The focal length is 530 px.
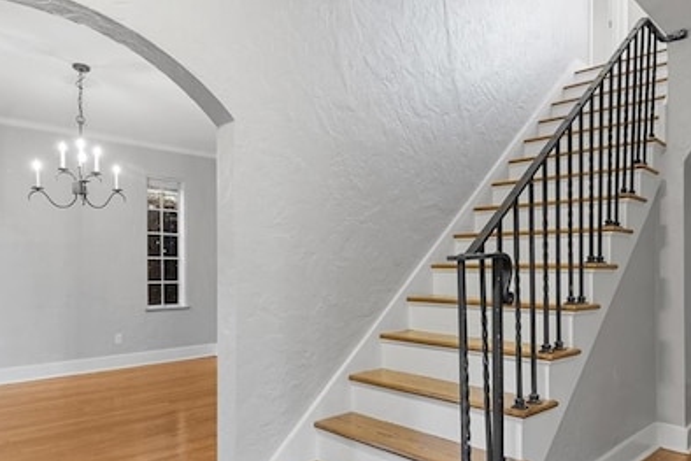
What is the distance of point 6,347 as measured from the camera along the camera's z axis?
5.11 metres

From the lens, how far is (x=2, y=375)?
16.6 ft

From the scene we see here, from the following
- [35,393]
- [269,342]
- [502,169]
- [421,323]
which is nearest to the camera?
[269,342]

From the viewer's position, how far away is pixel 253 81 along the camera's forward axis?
2.32 meters

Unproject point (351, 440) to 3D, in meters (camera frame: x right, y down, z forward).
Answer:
(0.03, 0.94, 2.31)

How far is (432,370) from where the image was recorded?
104 inches

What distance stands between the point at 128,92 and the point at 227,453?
10.9 feet

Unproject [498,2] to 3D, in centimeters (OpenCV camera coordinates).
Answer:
(111, -164, 396)

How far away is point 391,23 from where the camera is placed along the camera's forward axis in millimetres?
3034

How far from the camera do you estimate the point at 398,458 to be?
213 cm

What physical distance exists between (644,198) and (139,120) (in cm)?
447

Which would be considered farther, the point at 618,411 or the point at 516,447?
the point at 618,411

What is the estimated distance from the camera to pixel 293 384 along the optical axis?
243 cm

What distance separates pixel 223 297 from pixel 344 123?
3.49 ft

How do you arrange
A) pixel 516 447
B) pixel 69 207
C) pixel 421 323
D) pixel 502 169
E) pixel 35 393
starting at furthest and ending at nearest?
pixel 69 207
pixel 35 393
pixel 502 169
pixel 421 323
pixel 516 447

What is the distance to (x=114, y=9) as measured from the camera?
1895 millimetres

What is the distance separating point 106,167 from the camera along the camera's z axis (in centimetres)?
590

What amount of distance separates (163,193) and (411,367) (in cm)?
467

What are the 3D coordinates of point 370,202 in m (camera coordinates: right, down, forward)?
(0.13, -0.14, 2.85)

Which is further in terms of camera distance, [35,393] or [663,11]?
[35,393]

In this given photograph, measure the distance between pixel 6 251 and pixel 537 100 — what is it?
508cm

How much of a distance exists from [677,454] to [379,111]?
2.63 m

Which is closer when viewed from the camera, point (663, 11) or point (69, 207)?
point (663, 11)
